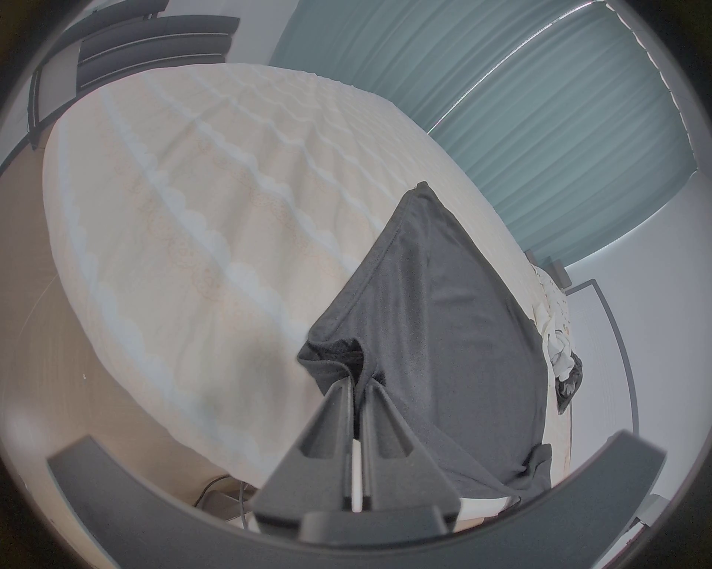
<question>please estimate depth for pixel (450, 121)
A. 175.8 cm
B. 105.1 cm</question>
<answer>B.</answer>
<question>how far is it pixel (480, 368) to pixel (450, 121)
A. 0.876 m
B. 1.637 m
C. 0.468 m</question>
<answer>B.</answer>
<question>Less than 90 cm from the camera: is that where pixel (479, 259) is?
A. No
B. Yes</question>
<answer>B.</answer>
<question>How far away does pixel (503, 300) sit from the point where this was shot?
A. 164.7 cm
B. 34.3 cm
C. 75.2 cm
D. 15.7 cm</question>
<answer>B.</answer>
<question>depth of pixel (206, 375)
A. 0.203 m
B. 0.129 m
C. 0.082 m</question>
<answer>C.</answer>
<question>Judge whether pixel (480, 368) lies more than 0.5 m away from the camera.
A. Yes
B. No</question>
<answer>B.</answer>
